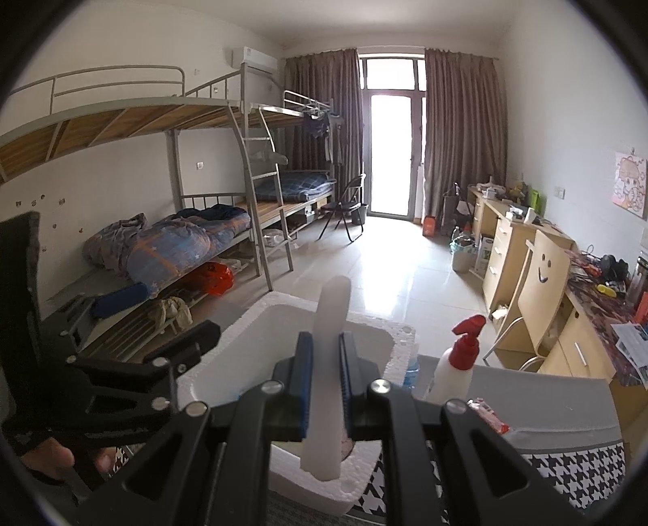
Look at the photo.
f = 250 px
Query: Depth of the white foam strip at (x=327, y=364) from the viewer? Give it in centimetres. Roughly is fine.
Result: 11 centimeters
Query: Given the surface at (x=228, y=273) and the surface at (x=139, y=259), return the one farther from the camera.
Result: The surface at (x=228, y=273)
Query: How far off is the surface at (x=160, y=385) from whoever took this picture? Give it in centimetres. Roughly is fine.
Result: 9 centimeters
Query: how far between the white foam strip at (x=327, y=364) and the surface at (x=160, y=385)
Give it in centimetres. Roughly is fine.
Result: 8 centimeters
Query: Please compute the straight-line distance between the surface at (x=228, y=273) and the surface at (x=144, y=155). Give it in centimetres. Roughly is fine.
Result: 142 centimeters
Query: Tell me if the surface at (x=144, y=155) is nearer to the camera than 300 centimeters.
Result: Yep
